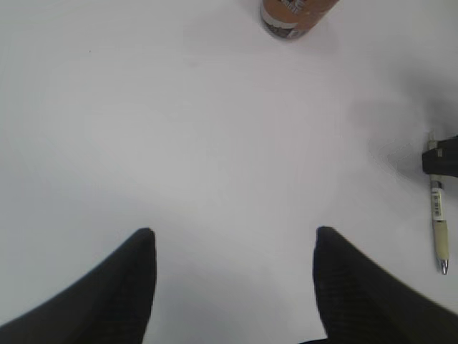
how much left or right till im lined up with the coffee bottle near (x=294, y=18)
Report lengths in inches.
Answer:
Right: 2 in.
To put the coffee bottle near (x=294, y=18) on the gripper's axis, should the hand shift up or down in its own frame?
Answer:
Up.
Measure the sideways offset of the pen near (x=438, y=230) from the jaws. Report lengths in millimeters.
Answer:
Right: 205 mm.
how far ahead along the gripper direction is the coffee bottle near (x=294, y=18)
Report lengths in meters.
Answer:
0.23 m.
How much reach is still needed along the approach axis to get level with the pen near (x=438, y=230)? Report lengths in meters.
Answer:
0.21 m.
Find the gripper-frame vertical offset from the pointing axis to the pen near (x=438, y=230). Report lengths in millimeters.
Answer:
Down: 119 mm.
